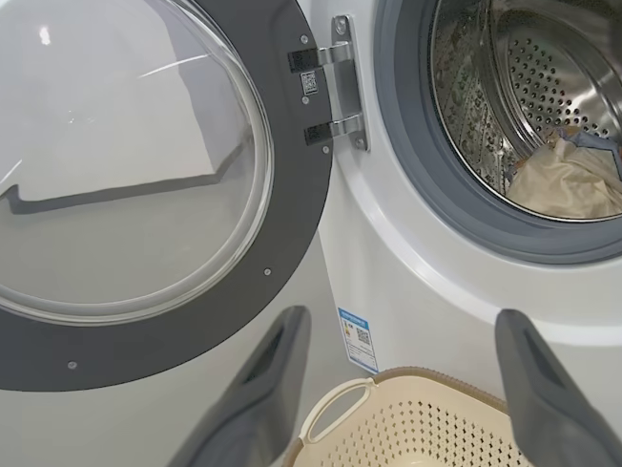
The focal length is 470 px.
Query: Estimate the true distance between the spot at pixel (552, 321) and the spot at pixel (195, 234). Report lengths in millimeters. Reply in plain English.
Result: Measured in 3D, the distance from the spot at pixel (552, 321) to the spot at pixel (195, 234) is 354 millimeters.
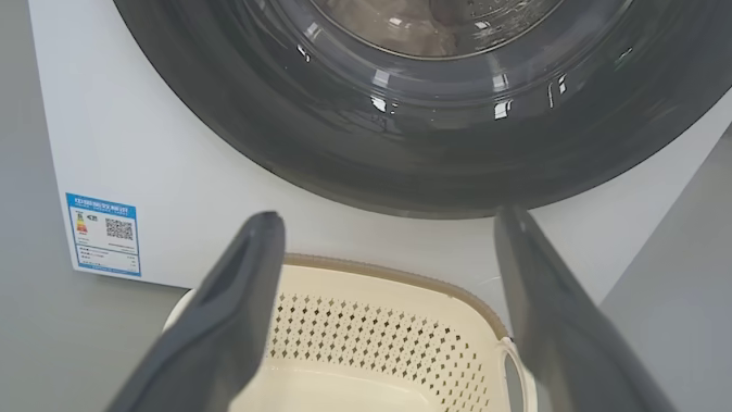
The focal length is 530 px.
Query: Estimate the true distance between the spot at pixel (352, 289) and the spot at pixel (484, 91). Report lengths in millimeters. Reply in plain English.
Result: Measured in 3D, the distance from the spot at pixel (352, 289) to the spot at pixel (484, 91) is 231 millimeters.
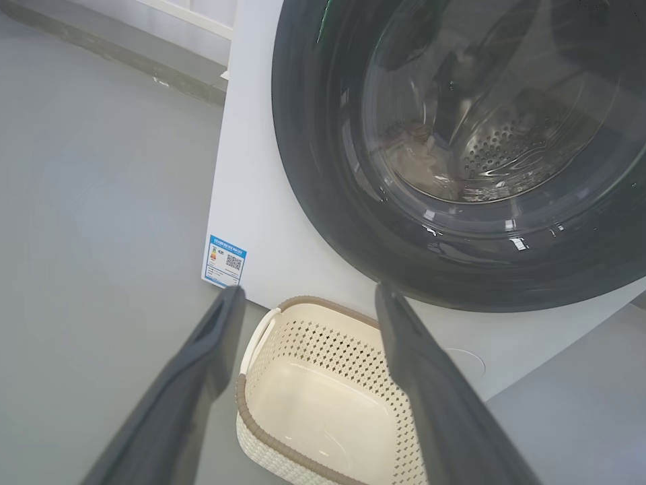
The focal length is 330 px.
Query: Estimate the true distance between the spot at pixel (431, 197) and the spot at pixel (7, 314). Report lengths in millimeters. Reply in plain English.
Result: Measured in 3D, the distance from the spot at pixel (431, 197) to the spot at pixel (7, 314) is 612 millimeters.
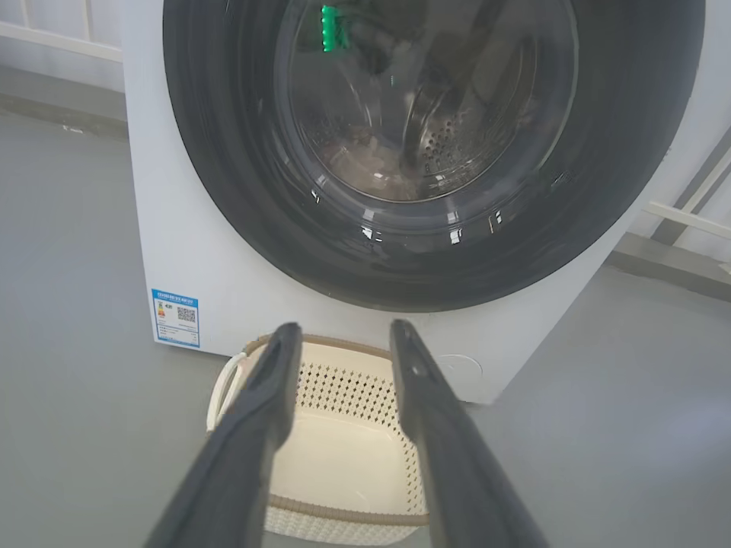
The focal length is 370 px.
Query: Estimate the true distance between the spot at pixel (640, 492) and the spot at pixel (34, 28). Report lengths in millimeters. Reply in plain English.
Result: Measured in 3D, the distance from the spot at pixel (640, 492) to the spot at pixel (34, 28) is 1602 millimeters.
